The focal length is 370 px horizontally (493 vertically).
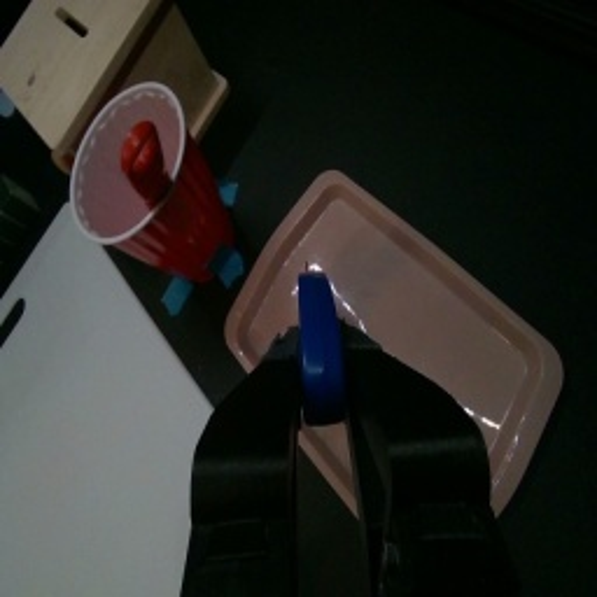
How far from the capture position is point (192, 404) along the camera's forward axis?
0.309m

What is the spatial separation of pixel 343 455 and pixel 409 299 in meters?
0.097

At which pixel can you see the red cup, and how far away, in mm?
(199,218), 281 mm

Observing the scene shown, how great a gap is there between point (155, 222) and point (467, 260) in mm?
220

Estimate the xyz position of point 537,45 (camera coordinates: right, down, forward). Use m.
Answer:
(0.190, -0.151, 0.288)

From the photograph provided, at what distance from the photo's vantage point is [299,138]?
348mm

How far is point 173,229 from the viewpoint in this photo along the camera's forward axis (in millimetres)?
264

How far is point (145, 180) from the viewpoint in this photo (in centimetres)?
22.2

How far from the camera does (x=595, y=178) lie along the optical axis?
247 millimetres

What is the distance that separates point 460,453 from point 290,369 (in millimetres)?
48

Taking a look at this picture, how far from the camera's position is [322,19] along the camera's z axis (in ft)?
1.247

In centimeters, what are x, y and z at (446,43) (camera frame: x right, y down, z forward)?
(13.1, -16.9, 31.9)

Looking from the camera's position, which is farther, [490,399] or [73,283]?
[73,283]

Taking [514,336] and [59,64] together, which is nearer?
[514,336]

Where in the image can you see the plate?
(444, 315)

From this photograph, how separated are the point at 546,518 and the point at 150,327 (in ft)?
1.069

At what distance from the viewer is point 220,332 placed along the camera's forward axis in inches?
12.64

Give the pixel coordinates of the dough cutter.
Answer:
(318,355)

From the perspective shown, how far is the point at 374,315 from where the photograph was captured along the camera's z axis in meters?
0.277

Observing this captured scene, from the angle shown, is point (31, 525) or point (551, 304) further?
point (31, 525)
